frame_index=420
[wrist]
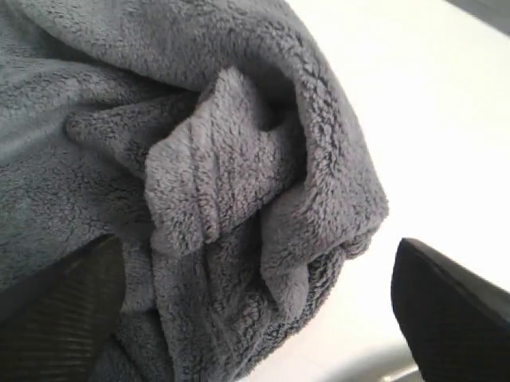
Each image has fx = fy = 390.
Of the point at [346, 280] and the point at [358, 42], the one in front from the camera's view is the point at [346, 280].
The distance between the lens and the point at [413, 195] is 23.6 cm.
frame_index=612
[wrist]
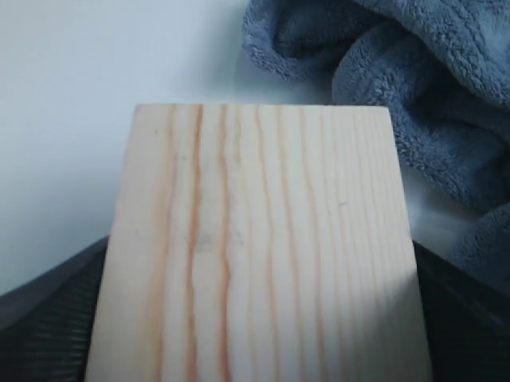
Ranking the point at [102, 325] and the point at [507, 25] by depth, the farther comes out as the point at [507, 25].
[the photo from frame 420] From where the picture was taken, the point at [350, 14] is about 26.2 cm away.
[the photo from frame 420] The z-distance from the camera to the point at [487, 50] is 26.6 cm.
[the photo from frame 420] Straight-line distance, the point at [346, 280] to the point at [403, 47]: 15.5 cm.
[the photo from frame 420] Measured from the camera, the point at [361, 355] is 21.0 cm away.
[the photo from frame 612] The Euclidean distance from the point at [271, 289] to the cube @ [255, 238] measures 1.2 cm.
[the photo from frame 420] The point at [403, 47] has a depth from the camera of 26.0 cm.
